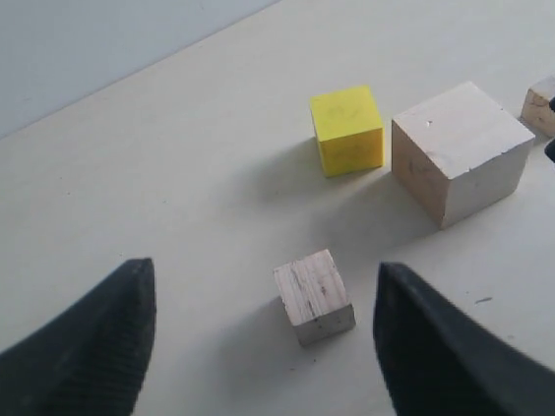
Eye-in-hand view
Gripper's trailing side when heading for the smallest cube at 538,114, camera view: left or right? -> Left.
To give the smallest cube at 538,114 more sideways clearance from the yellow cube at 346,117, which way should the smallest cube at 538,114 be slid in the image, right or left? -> Right.
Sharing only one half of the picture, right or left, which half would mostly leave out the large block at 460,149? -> Left.
